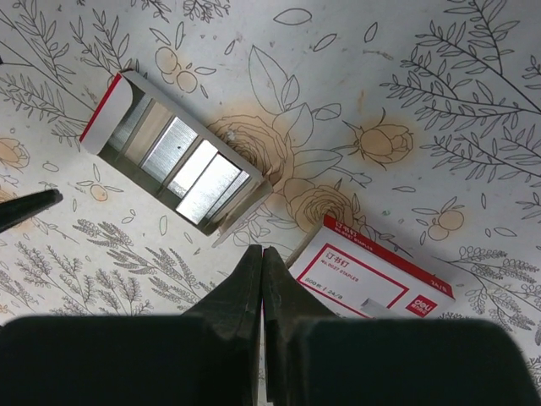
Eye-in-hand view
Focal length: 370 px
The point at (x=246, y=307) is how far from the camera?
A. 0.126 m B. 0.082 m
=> B
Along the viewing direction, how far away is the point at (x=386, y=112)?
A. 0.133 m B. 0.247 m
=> A
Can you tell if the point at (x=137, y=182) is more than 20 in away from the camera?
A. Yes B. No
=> B
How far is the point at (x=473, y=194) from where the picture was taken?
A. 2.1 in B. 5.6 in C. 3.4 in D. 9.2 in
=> B
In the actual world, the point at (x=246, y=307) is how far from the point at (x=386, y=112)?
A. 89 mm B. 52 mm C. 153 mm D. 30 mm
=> A
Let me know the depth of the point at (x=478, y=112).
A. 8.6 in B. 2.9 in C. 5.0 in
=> C
